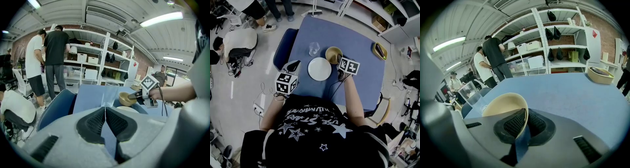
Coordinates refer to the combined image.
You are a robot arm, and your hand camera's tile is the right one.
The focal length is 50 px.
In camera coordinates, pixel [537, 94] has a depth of 7.1 in.
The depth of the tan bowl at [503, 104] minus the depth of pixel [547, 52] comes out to -28.1 in.
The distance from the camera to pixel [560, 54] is 29.5 in.
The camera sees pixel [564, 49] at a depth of 41.5 in.
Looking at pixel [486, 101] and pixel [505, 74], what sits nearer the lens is pixel [486, 101].
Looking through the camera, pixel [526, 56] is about 60.4 in away.
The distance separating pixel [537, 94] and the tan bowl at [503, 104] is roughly 4.7 in.
